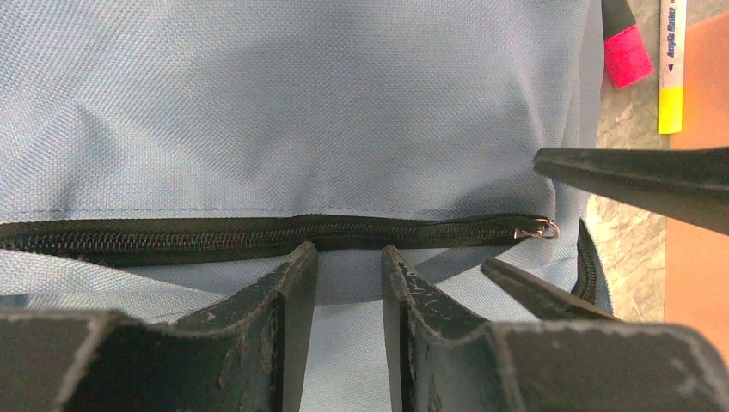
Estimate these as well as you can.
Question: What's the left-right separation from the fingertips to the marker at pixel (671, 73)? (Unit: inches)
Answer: 8.3 right

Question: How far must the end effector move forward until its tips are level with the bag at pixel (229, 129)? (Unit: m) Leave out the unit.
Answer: 0.014

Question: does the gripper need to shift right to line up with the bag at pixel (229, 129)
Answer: no

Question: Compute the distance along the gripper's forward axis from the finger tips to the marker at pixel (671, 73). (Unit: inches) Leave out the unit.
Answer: 5.8

